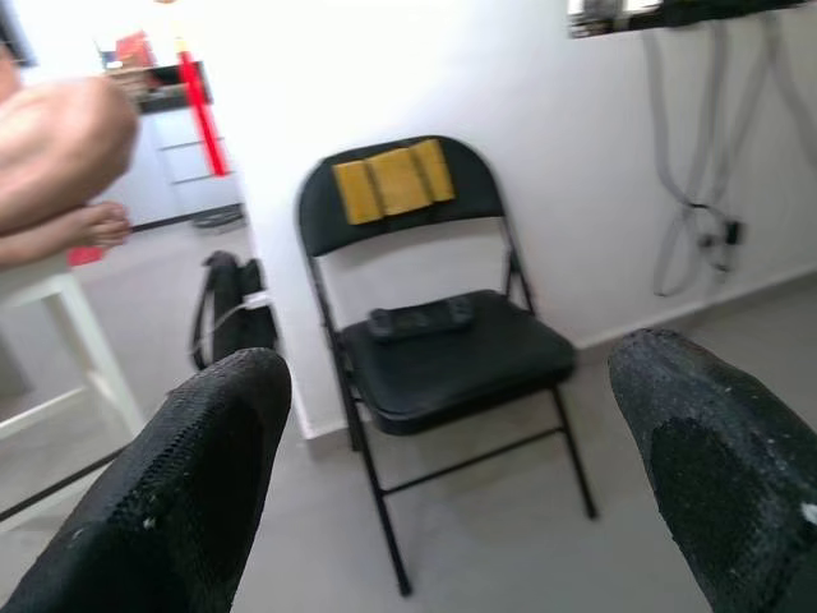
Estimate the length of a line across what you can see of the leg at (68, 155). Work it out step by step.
True span ≈ 19.7 cm
Edge pixels: (68, 84), (68, 210)
Apparent span = 210 - 84 = 126 px
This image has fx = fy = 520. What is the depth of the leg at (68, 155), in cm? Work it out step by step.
Depth = focal length × true span / apparent span = 520 × 19.7 / 126 = 81.3 cm
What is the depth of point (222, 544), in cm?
7.1
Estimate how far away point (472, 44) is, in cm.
100.0
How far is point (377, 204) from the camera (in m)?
0.97
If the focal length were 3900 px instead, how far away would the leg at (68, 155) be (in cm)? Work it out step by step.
Depth = focal length × true span / apparent span = 3900 × 19.7 / 126 = 609.8 cm
